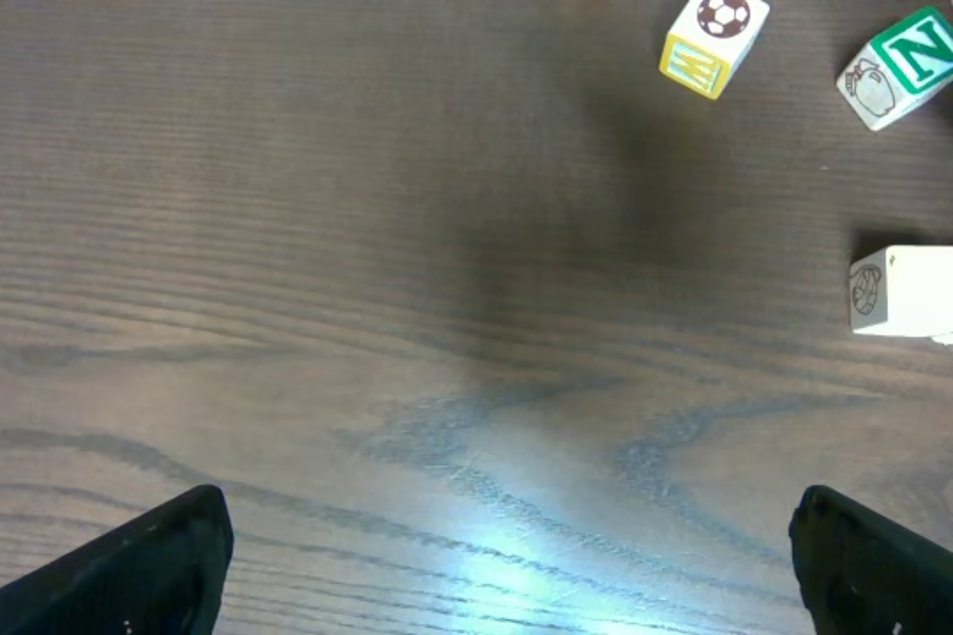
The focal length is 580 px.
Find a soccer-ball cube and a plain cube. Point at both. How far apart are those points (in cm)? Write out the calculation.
Soccer-ball cube: at (731, 25), depth ≈ 22.9 cm
Plain cube: at (911, 281), depth ≈ 20.7 cm
Difference in the image plane ≈ 11.9 cm
Depth difference = 22.9 - 20.7 = 2.2 cm
Total distance = √(difference in the image plane² + depth difference²) = √(11.9² + 2.2²) = 12.1 cm
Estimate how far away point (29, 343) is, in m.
0.28
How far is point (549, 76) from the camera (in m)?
0.27
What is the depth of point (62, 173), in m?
0.29
